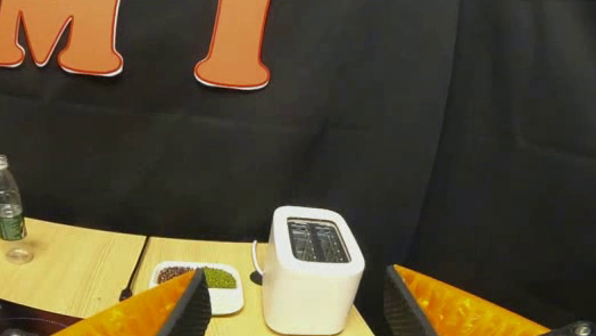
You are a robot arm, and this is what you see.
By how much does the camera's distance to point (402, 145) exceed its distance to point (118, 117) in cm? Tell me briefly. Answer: The gap is 19.9 cm.
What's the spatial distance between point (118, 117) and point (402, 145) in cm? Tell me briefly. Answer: Estimated: 66.7 cm.
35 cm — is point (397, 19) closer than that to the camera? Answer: Nope.
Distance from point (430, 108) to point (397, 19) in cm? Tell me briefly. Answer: They're about 26.9 cm apart.
